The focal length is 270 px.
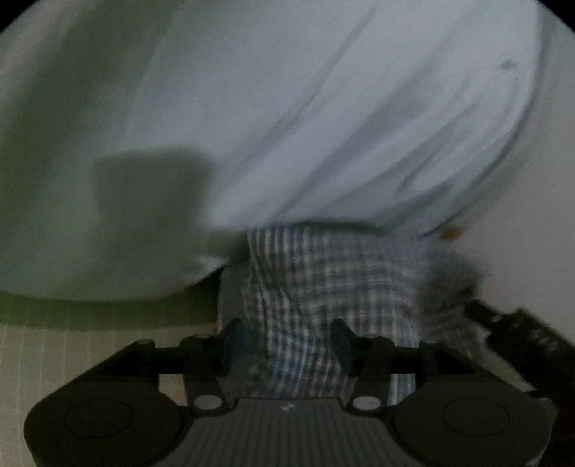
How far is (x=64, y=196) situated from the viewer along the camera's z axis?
0.17 metres

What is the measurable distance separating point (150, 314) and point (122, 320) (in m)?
0.05

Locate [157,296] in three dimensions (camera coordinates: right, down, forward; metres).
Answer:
(-0.218, 0.068, 0.403)

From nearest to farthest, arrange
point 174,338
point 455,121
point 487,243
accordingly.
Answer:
1. point 455,121
2. point 487,243
3. point 174,338

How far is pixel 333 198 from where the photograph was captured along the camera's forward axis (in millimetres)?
271

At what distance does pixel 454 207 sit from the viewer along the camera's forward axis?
0.32m

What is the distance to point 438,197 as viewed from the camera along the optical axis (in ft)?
0.99

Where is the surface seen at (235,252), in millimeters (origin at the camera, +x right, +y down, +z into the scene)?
(-63, -3, 307)

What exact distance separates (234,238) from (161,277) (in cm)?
12.6

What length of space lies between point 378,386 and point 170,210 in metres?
0.24

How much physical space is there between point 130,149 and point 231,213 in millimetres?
120

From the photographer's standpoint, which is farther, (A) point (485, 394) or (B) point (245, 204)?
(B) point (245, 204)

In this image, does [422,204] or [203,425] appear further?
[422,204]

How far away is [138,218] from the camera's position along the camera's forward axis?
233 mm

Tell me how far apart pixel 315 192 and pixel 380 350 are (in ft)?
0.65

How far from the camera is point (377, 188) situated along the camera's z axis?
27.4 centimetres

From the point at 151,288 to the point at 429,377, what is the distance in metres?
0.36

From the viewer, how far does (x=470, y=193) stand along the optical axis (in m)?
0.30

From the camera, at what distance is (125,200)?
207mm

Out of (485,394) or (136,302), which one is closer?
(485,394)

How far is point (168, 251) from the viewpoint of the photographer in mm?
287

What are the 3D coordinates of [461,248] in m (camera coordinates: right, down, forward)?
(0.242, -0.010, 0.319)

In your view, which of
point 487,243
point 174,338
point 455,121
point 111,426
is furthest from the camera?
point 174,338
